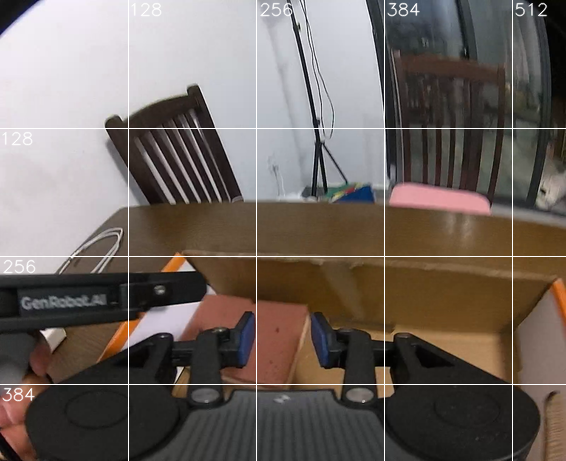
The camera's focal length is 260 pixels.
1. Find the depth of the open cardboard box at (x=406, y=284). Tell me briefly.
Maybe 7 inches.
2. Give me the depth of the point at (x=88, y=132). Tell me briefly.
Estimated at 18 inches.
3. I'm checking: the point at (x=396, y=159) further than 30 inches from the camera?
Yes.
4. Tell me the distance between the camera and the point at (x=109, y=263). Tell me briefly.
16 inches.
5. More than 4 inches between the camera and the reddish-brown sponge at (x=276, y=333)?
Yes.
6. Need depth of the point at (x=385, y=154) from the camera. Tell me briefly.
Depth: 60 inches.
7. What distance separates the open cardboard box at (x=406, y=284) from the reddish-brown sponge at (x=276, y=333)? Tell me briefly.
That's roughly 4 inches.
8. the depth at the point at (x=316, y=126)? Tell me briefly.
53 inches from the camera.
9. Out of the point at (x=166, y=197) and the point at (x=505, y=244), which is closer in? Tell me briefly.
The point at (x=505, y=244) is in front.
